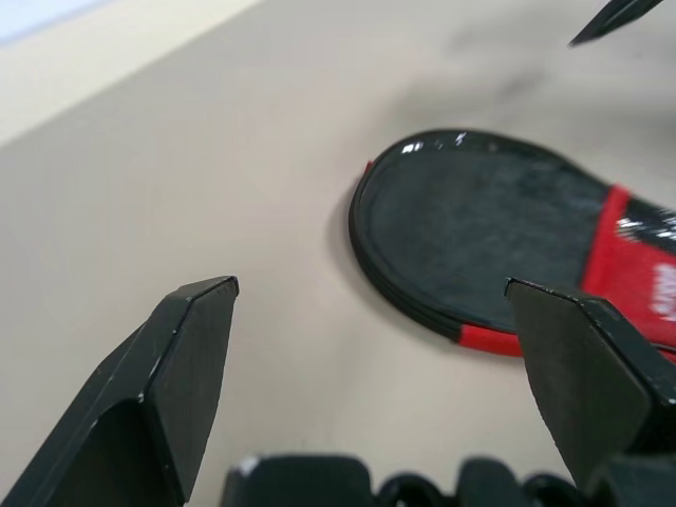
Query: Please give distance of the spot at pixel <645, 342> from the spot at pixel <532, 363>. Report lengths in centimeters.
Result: Just about 2.7 cm.
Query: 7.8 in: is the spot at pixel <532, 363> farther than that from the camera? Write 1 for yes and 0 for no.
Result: 0
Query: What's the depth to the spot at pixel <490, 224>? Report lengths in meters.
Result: It's about 0.270 m away.
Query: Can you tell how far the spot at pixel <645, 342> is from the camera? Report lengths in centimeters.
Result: 6.7 cm from the camera.
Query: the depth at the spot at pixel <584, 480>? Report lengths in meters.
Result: Somewhere near 0.071 m.
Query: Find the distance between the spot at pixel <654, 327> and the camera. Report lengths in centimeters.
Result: The depth is 20.6 cm.
